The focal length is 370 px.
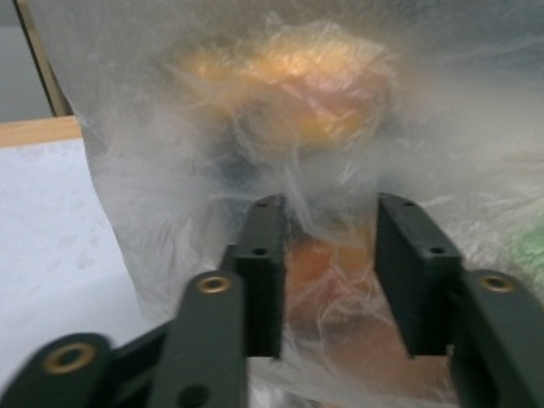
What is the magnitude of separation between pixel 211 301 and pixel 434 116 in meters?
0.075

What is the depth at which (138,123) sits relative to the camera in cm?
11.5

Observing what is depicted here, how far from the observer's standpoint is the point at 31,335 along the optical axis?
248 mm

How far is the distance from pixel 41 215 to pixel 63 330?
12.0 cm

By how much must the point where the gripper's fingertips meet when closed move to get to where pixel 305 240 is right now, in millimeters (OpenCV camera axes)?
(-6, 4, 4)

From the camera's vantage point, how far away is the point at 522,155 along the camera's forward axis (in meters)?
0.094

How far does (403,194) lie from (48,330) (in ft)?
0.829

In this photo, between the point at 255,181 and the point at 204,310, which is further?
the point at 255,181

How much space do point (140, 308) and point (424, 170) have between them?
232 millimetres

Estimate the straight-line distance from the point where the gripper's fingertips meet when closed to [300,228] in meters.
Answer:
0.008

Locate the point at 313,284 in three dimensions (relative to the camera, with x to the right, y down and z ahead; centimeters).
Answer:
(1.4, 2.6, 11.9)

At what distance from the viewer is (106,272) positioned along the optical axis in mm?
288

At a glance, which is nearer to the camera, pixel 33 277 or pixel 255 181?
pixel 255 181

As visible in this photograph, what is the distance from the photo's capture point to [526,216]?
0.315ft

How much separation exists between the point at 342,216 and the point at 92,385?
0.252 feet

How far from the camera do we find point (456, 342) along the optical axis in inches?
2.73

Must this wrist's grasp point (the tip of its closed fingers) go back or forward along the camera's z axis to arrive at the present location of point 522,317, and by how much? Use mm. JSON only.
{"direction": "back", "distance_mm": 56}

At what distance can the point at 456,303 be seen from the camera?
6.9 centimetres

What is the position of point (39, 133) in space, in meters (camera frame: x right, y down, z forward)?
(-0.260, -0.079, 0.428)

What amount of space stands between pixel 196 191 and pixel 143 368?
6.7 centimetres

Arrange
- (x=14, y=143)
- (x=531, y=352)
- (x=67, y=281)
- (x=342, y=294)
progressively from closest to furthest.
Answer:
1. (x=531, y=352)
2. (x=342, y=294)
3. (x=67, y=281)
4. (x=14, y=143)

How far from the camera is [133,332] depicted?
0.254 metres

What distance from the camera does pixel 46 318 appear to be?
0.257 meters

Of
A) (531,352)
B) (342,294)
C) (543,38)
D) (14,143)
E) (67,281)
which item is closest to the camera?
(531,352)

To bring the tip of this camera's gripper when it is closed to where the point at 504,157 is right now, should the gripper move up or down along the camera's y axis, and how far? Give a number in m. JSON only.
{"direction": "up", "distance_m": 0.020}

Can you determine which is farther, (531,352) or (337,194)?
(337,194)

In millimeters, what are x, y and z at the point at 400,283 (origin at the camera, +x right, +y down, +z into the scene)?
(29, 18, 82)
